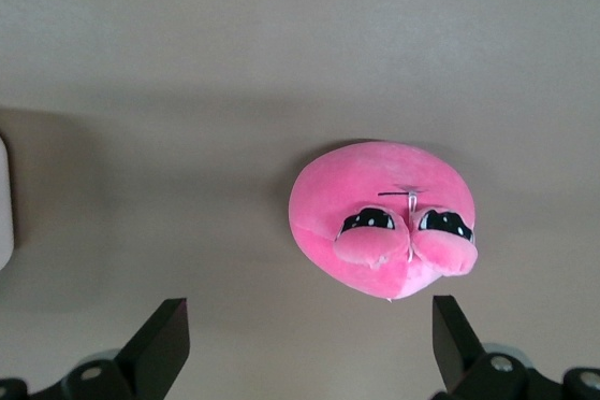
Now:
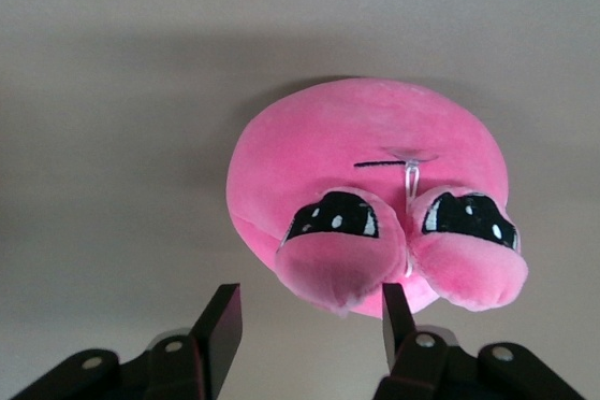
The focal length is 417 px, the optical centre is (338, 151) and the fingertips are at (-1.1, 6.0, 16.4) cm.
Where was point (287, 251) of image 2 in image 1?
[343, 237]
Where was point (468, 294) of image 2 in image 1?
[443, 263]
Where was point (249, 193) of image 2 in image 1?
[310, 210]
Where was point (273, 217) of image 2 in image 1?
[326, 225]
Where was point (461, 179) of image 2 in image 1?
[442, 204]
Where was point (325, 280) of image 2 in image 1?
[367, 249]
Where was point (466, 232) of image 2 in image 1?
[442, 230]
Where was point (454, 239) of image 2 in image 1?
[436, 233]
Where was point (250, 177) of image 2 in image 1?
[311, 200]
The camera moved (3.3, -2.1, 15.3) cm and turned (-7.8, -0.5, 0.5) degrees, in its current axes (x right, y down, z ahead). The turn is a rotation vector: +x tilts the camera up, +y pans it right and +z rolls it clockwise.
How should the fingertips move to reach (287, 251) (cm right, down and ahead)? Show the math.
In image 1: (343, 237)
Lens distortion: small
With the camera's turn undone = (343, 237) rotated by (7.8, 0.5, -0.5) degrees = (347, 179)
Parallax in y = 179 - 251 = -72 px
Pixels from centre = 179 - 151 = 28 px
Depth = (focal length × move down - pixels from centre × move ahead) / parallax = (417 × (-2.1) - 28 × 15.3) / (-72) = (-875.7 - 428.4) / (-72) = -1304.1 / (-72) = 18.1 cm
Right of the camera = (x - centre x) × depth / focal length = (287 - 338) × 18.1 / 417 = -2.2 cm
Down from the camera = (y - centre y) × depth / focal length = (251 - 151) × 18.1 / 417 = 4.3 cm
From the fingertips = (right, down, depth) - fingertips = (-2.2, 4.3, 18.1) - (-1.1, 6.0, 16.4) = (-1.1, -1.7, 1.7) cm
Would the fingertips close on that exact spot? no
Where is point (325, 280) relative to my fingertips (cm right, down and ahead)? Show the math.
In image 1: (367, 249)
Lens distortion: small
With the camera's turn undone = (367, 249) rotated by (7.8, 0.5, -0.5) degrees = (371, 190)
Parallax in y = 190 - 280 = -90 px
Pixels from centre = 190 - 151 = 39 px
Depth = (focal length × move down - pixels from centre × move ahead) / parallax = (417 × (-2.1) - 39 × 15.3) / (-90) = (-875.7 - 596.7) / (-90) = -1472.4 / (-90) = 16.4 cm
Right of the camera = (x - centre x) × depth / focal length = (325 - 338) × 16.4 / 417 = -0.5 cm
Down from the camera = (y - centre y) × depth / focal length = (280 - 151) × 16.4 / 417 = 5.1 cm
From the fingertips = (right, down, depth) - fingertips = (-0.5, 5.1, 16.4) - (-1.1, 6.0, 16.4) = (0.6, -0.9, 0.0) cm
Would the fingertips close on that exact spot? yes
